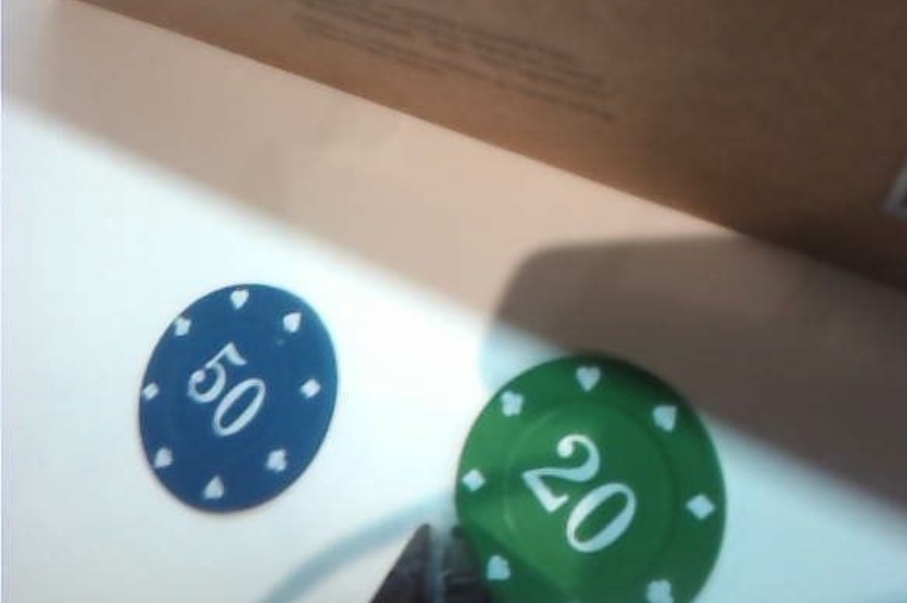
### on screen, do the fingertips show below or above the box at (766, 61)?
below

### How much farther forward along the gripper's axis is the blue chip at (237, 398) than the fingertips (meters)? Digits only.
0.028

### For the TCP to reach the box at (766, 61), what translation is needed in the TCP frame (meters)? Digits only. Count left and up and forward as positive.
-0.031, 0.064, -0.002

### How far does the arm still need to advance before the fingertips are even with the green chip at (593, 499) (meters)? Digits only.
0.006

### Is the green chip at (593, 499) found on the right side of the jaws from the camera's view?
yep

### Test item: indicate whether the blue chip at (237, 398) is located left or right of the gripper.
left

